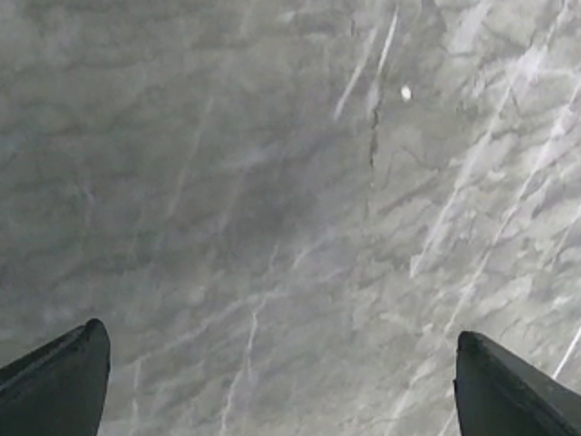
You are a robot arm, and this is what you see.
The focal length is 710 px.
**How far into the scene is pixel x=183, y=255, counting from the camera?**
around 0.18 metres

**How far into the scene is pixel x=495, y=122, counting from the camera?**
around 0.21 metres

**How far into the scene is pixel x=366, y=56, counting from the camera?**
around 0.18 metres

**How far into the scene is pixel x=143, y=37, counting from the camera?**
around 0.15 metres

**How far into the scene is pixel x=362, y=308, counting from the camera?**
around 0.22 metres

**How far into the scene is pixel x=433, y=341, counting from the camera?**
around 0.24 metres

